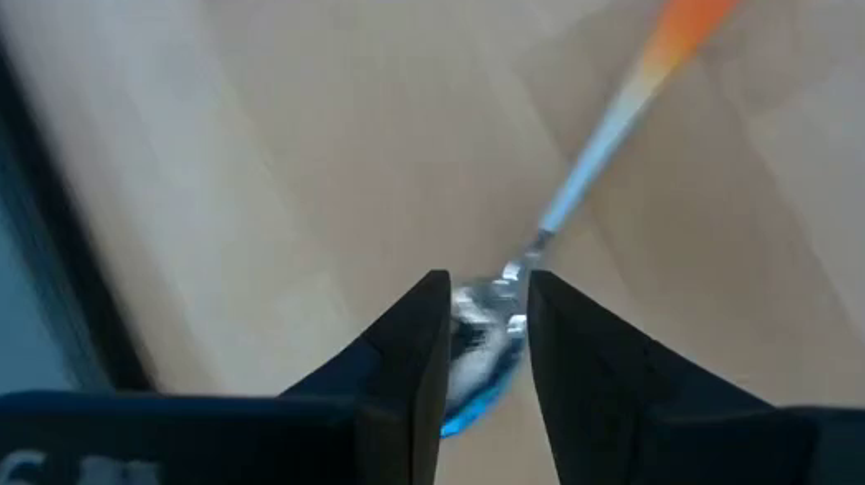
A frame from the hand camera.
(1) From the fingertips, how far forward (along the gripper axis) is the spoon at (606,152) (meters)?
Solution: 0.055 m.
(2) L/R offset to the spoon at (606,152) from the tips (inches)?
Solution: Right 1.5 in.
